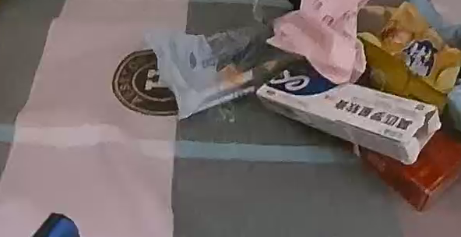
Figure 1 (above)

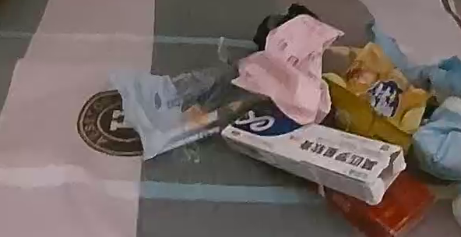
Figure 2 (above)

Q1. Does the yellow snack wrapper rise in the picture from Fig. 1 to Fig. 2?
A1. No

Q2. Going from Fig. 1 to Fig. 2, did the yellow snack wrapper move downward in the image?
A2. Yes

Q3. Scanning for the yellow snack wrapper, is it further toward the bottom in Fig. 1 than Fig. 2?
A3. No

